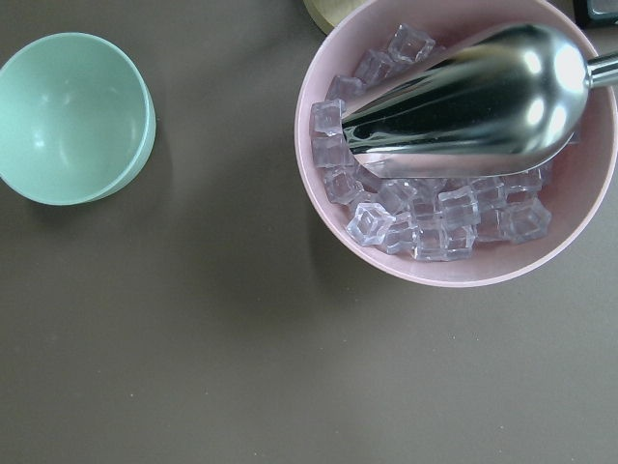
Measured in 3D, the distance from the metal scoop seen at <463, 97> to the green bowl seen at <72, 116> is 32.1 centimetres.
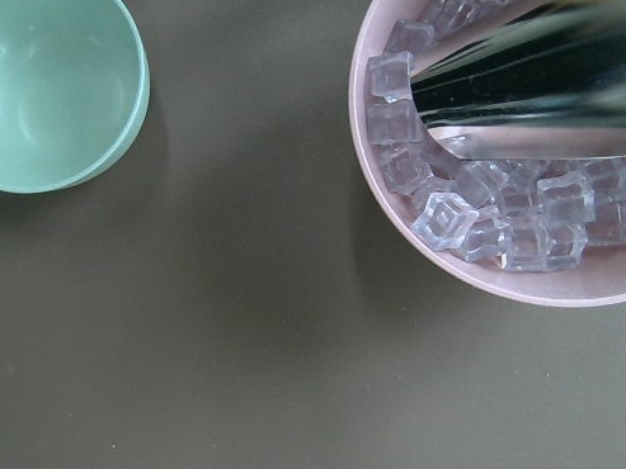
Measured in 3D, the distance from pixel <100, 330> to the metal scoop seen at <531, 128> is 28.3 centimetres.
